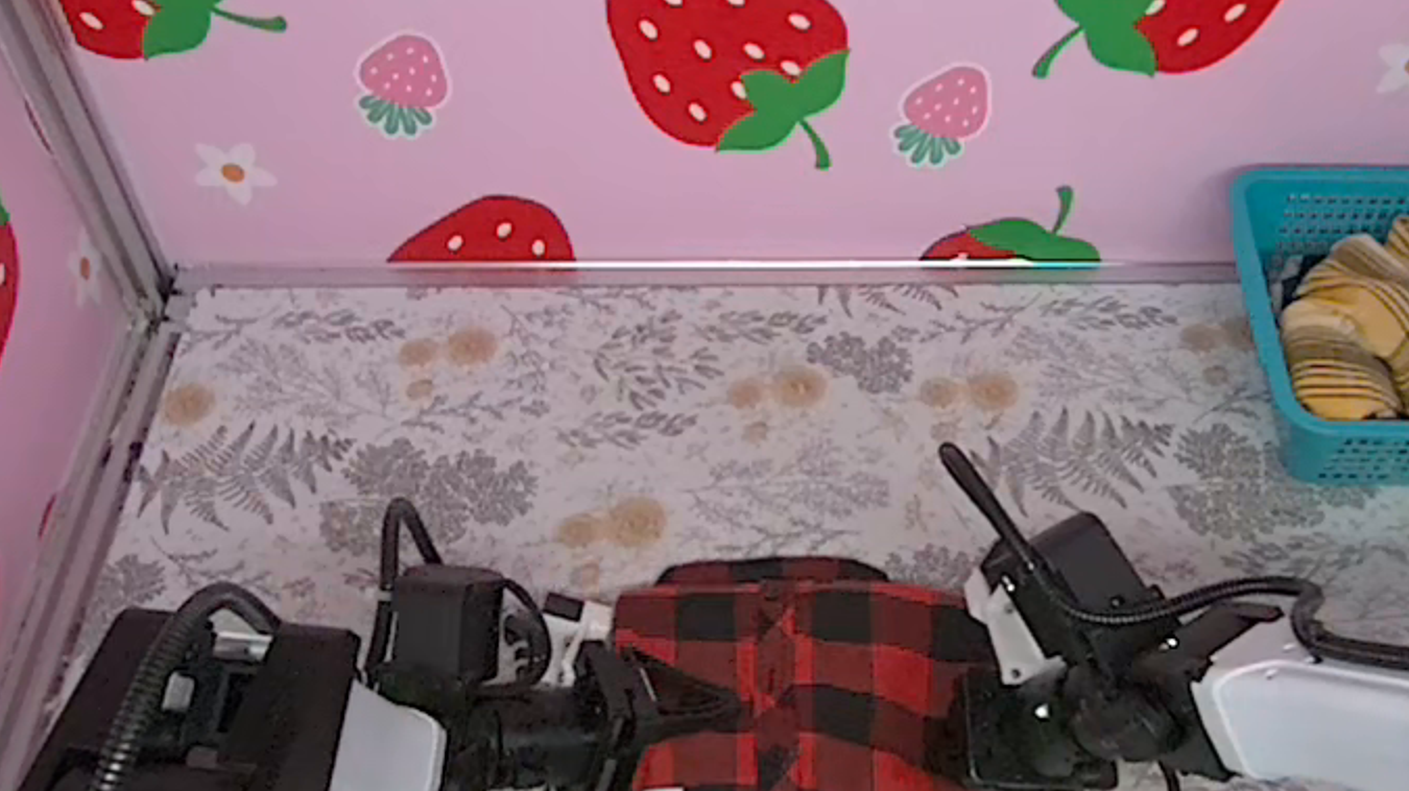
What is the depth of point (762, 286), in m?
1.221
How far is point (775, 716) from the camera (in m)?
0.918
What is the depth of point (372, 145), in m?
1.170
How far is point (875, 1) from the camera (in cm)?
108.7
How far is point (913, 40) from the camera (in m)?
1.114
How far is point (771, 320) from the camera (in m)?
1.207
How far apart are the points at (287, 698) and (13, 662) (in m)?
0.618
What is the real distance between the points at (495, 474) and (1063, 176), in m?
0.496
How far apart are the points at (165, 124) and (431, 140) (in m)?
0.196
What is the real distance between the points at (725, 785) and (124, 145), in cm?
69.6
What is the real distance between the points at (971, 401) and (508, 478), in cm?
35.0
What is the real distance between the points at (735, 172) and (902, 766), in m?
0.498
